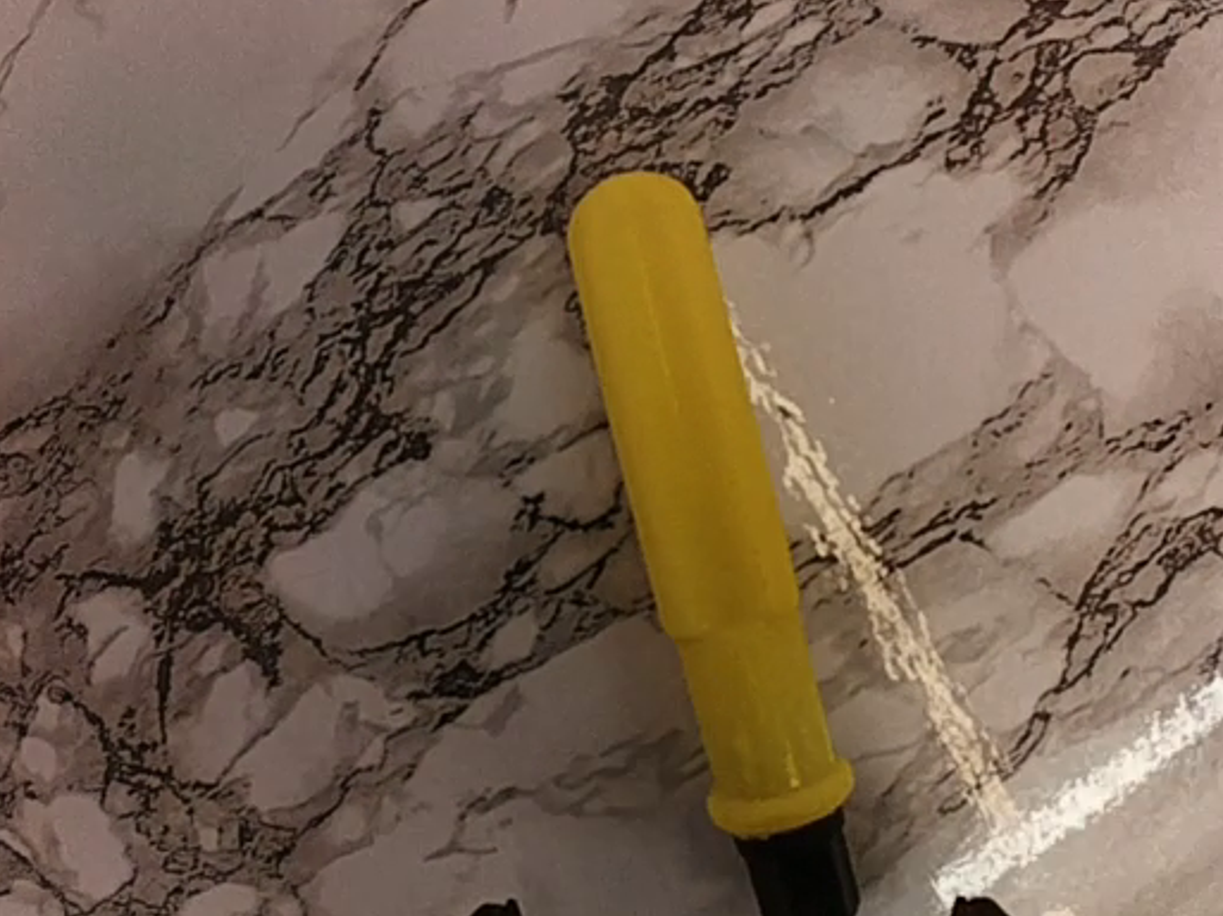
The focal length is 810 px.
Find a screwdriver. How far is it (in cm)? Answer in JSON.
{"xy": [642, 254], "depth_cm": 8.9}
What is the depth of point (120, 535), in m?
0.105
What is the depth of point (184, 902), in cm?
10.9
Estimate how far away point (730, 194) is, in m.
0.104
